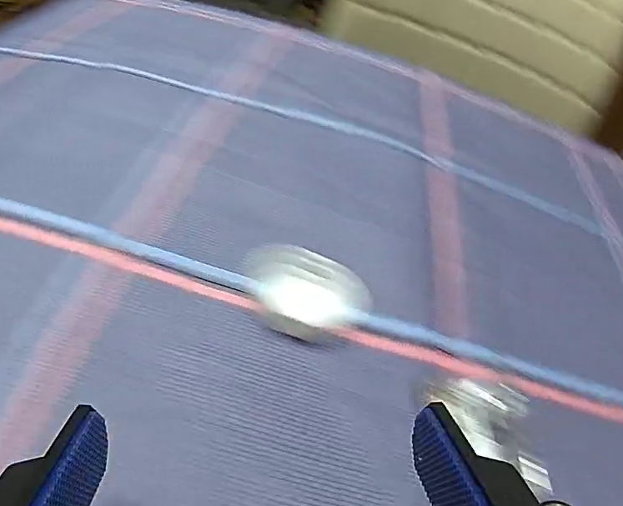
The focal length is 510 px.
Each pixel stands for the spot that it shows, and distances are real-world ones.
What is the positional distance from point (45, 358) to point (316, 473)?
0.103m

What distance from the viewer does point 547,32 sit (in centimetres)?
58.8

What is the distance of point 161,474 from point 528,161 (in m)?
0.373

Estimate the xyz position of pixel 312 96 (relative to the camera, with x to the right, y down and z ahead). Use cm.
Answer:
(0.2, -11.5, 36.8)

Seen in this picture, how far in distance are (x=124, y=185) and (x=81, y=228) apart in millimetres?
38

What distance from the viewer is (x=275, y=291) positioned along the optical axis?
20.3 centimetres

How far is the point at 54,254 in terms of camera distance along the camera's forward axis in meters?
0.197

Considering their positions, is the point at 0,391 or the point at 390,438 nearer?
the point at 0,391

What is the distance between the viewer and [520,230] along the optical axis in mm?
314

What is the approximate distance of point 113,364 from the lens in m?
0.169

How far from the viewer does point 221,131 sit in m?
0.300

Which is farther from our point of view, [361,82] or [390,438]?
[361,82]

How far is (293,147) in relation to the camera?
30.7cm

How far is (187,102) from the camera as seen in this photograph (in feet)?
1.037

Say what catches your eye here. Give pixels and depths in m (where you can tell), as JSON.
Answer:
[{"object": "purple plaid tablecloth", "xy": [178, 171], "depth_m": 0.259}, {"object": "clear crinkled wrapper", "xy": [490, 413]}]

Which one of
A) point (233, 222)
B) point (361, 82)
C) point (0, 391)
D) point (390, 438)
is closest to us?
point (0, 391)

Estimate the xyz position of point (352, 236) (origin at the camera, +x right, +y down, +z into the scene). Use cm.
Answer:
(2.1, -0.8, 25.8)

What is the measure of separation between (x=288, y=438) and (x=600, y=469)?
0.479 feet
